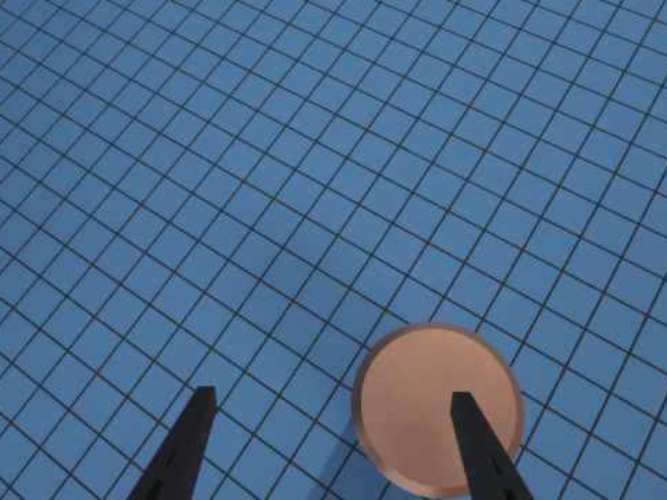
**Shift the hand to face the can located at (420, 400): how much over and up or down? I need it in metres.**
0.033 m right and 0.045 m down

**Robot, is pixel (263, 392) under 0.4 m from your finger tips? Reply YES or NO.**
YES

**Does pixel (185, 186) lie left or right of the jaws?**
left

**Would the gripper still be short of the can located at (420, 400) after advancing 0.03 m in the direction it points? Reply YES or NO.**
YES

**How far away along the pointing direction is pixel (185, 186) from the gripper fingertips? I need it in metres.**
about 0.258 m

